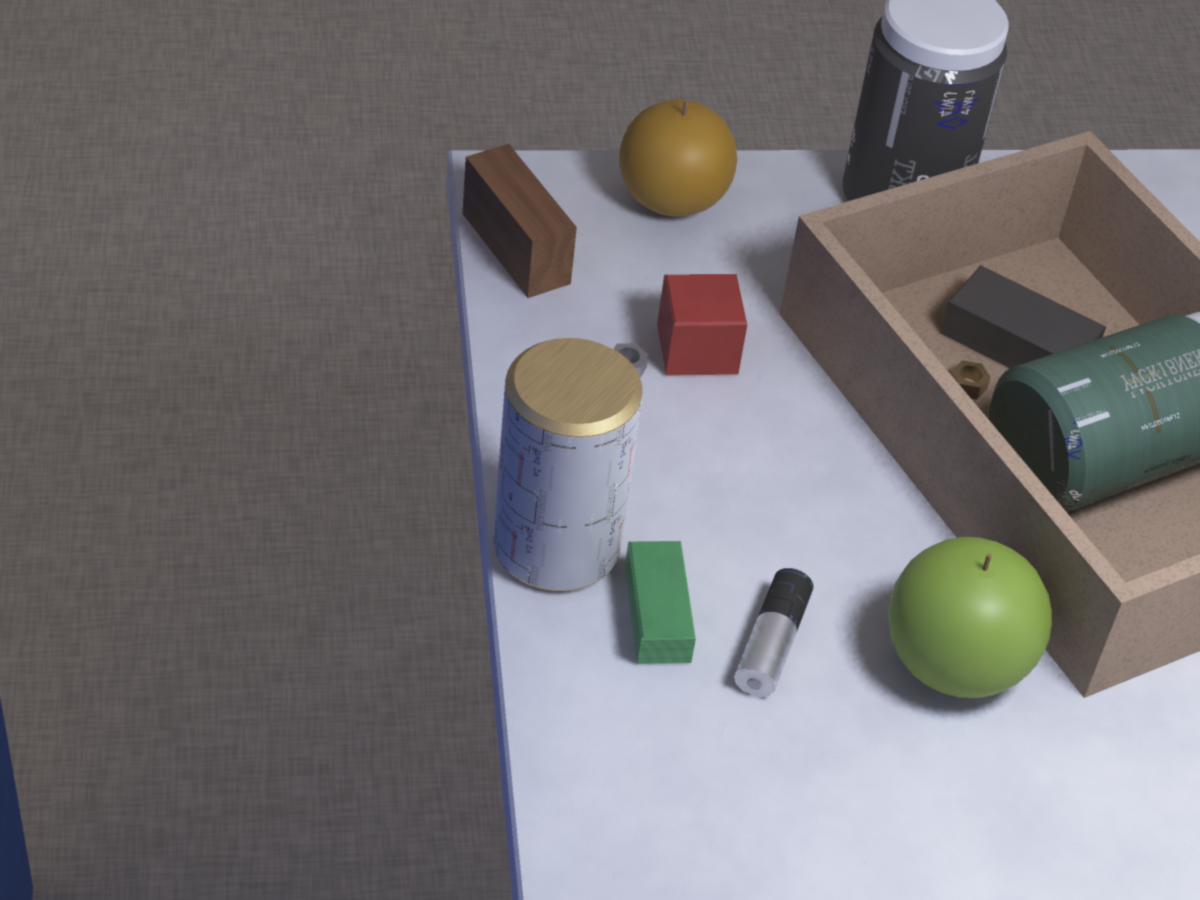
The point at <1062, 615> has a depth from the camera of 1.14 meters.
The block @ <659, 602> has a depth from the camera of 1.14 meters.
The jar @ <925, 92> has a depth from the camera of 1.29 meters.
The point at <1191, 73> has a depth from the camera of 2.89 meters.
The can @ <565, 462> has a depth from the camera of 1.09 meters.
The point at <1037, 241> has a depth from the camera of 1.37 meters.
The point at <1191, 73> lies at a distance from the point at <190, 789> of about 1.60 meters.
